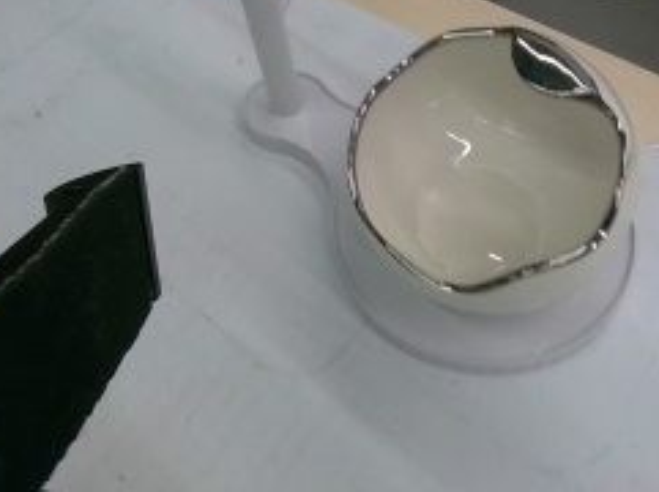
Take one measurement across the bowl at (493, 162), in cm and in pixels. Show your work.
Physical size ≈ 12.3 cm
Opposite edges: (348, 170), (633, 170)
Size in the image = 633 − 348 = 285 px
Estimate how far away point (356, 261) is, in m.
0.32
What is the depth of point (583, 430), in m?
0.28
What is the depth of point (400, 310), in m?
0.30
